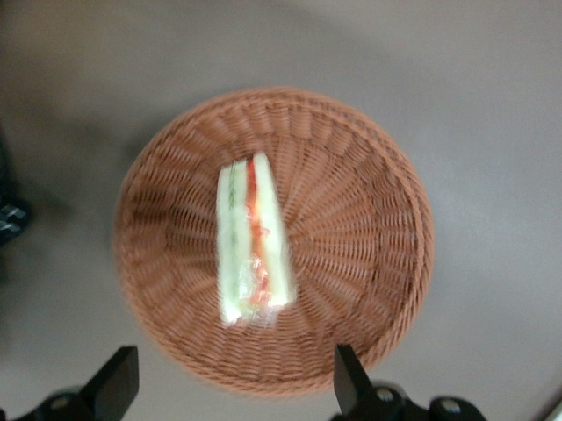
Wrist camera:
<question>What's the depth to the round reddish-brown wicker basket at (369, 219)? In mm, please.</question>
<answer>roughly 339 mm</answer>
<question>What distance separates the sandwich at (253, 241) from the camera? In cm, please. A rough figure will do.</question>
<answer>roughly 27 cm</answer>
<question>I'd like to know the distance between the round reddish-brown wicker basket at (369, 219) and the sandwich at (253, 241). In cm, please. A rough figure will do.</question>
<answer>roughly 13 cm</answer>
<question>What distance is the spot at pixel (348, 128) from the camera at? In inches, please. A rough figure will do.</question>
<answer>roughly 12 in</answer>
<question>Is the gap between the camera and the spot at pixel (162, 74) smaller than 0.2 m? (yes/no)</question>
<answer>no</answer>
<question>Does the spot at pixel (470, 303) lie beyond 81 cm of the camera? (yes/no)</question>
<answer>no</answer>
